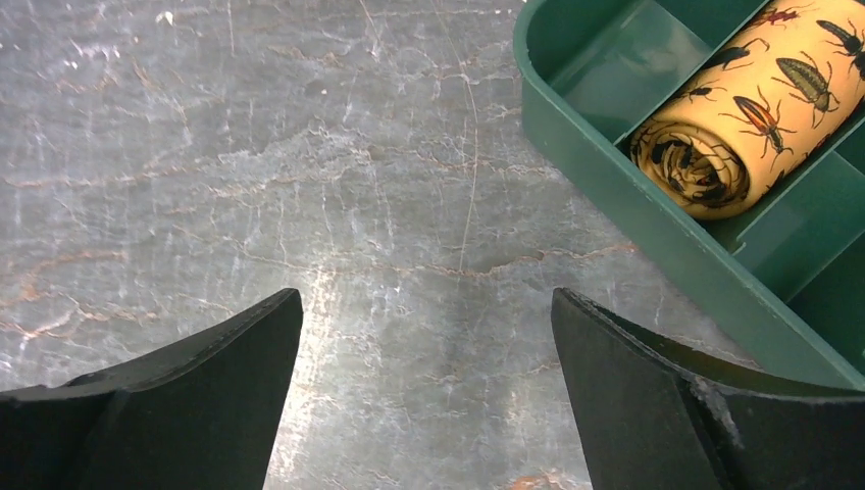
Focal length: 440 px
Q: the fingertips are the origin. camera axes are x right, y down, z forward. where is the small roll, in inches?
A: (5.0, -2.9, 0.4)
